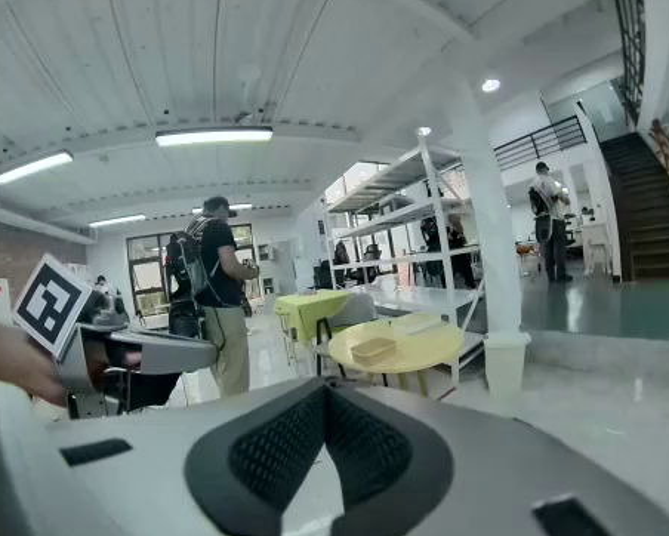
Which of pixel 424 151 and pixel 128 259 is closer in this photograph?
pixel 424 151

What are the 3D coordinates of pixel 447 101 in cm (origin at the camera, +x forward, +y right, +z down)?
(167.3, 108.0, -155.0)

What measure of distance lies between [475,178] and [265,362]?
2966 millimetres

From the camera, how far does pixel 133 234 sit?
433.3 cm

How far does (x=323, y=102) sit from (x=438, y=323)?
2583 millimetres

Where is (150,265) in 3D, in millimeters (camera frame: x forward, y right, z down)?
(4562, -4591, -34)

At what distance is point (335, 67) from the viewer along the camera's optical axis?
1.700 m

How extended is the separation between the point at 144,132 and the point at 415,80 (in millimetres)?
3044

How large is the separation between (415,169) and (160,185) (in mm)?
4136

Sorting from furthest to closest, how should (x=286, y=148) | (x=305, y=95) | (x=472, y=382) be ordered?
(x=286, y=148) → (x=305, y=95) → (x=472, y=382)

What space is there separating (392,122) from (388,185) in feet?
2.663

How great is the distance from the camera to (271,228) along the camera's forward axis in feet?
18.437

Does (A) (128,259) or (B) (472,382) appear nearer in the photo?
(B) (472,382)

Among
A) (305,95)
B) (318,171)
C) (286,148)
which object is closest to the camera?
(305,95)

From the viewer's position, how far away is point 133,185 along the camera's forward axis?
2895mm

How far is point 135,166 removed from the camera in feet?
7.912

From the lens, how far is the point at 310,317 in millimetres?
1916

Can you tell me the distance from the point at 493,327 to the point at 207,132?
3205 mm

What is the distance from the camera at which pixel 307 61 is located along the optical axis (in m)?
1.570

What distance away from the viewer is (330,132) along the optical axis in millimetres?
2744

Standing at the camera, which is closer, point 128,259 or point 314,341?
point 314,341

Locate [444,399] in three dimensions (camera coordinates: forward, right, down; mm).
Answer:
(1426, 817, 964)

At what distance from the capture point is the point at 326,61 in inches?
63.13
